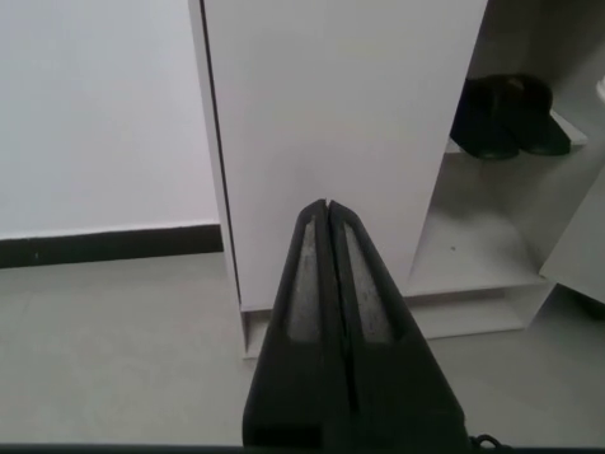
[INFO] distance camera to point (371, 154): 41.8 cm
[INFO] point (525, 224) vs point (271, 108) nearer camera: point (271, 108)
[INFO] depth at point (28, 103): 59.0 cm
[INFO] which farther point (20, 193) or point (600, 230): point (20, 193)
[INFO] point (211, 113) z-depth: 35.1 cm
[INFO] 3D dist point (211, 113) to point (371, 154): 16.2 cm
